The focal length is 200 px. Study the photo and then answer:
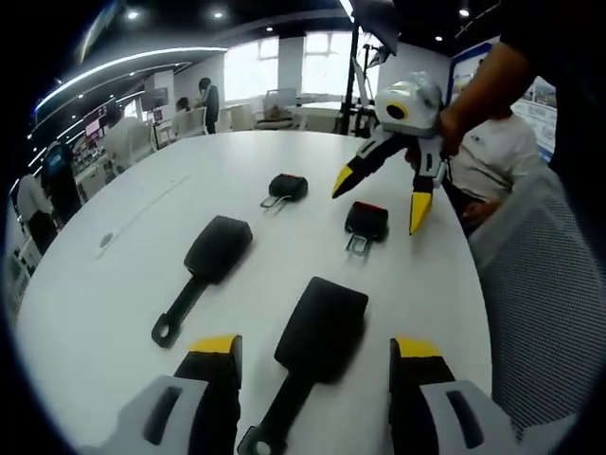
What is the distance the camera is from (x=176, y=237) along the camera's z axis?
0.245 meters

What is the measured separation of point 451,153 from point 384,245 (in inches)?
6.77

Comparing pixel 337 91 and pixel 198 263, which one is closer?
pixel 198 263

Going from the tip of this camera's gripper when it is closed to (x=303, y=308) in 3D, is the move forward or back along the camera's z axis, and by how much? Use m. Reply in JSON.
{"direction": "forward", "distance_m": 0.032}

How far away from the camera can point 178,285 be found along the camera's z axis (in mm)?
187

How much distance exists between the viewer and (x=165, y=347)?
13.4 cm

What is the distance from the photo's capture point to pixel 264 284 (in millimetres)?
197

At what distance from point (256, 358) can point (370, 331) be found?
3.95 inches

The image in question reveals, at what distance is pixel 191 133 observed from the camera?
2446 mm

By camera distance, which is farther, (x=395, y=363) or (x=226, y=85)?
(x=226, y=85)

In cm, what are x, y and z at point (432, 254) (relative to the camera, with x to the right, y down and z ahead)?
(15.7, 1.0, 23.3)

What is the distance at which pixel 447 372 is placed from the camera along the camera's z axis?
2.46 inches

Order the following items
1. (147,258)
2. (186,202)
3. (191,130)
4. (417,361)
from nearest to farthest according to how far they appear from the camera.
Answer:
(417,361)
(147,258)
(186,202)
(191,130)

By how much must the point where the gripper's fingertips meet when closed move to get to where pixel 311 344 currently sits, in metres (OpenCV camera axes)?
(-0.004, 0.009, 0.014)

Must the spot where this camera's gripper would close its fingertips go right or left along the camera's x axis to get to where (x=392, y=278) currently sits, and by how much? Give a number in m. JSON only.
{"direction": "right", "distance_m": 0.083}

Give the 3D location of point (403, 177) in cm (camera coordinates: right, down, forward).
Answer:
(21.0, -15.8, 41.3)

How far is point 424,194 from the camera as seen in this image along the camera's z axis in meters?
0.207

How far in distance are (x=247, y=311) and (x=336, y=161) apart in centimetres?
40.8

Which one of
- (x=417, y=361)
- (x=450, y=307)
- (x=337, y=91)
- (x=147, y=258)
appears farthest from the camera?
(x=337, y=91)

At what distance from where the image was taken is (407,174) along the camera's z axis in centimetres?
42.7

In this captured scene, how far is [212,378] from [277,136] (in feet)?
2.586

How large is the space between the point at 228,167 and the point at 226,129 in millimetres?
4060

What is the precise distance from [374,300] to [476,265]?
0.191 m

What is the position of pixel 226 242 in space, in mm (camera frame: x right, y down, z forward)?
(-91, -5, 202)

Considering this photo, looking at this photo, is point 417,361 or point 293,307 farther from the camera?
point 293,307

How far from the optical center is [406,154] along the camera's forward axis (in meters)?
0.260

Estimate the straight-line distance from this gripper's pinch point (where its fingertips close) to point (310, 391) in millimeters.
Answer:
51
